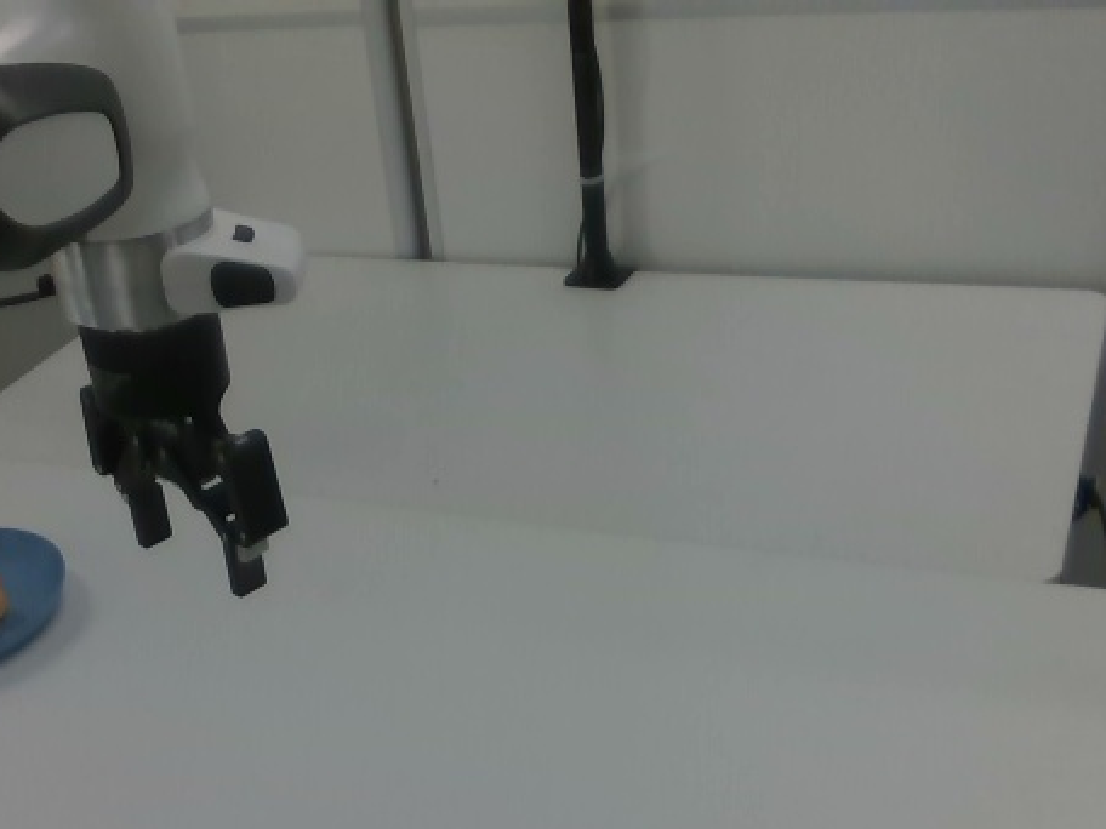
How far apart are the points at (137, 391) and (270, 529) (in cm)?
10.3
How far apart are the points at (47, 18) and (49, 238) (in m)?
0.097
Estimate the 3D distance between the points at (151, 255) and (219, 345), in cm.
7.6
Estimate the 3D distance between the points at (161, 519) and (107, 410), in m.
0.122
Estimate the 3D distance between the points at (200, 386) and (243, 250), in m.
0.081
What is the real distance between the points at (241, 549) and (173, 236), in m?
0.179
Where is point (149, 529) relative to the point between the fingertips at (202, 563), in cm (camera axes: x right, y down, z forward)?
-3.6, -2.1, 1.8
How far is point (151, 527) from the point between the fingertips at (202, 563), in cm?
4.5
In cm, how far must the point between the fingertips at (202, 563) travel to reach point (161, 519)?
4.6
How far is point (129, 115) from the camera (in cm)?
69.8
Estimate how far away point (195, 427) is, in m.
0.797
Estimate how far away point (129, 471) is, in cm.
85.5
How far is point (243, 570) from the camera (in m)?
0.835
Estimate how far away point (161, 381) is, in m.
0.776
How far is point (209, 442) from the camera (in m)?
0.801
